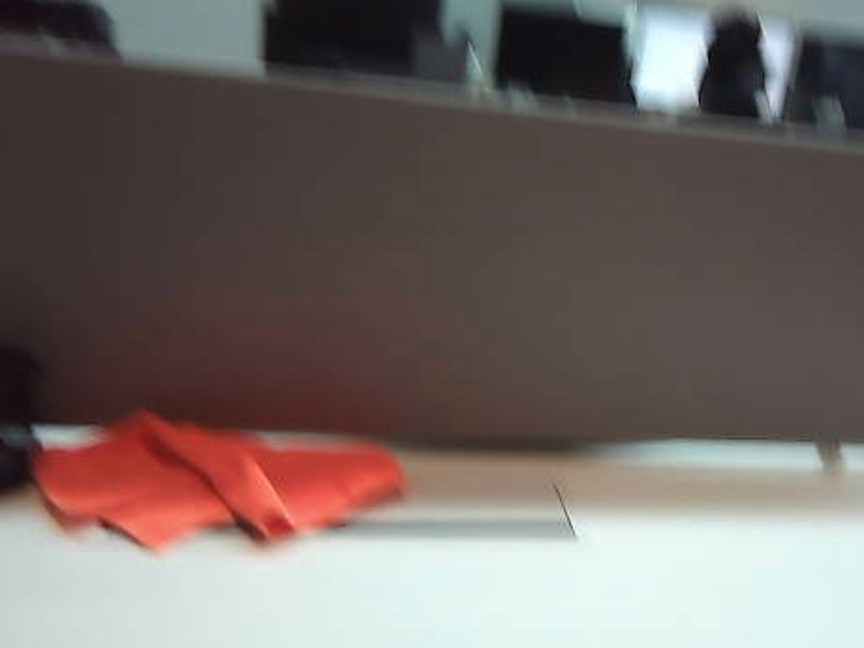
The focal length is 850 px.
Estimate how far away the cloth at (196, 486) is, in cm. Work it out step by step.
Actual size ≈ 26.0 cm
Opposite edges: (32, 463), (352, 509)
Size in pixels = √((352 - 32)² + (509 - 463)²) = 323 px
Depth = focal length · actual size / size in pixels = 850 · 26.0 / 323 = 68.4 cm
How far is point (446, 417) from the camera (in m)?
0.811
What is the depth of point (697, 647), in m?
0.612
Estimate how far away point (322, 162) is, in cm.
69.2
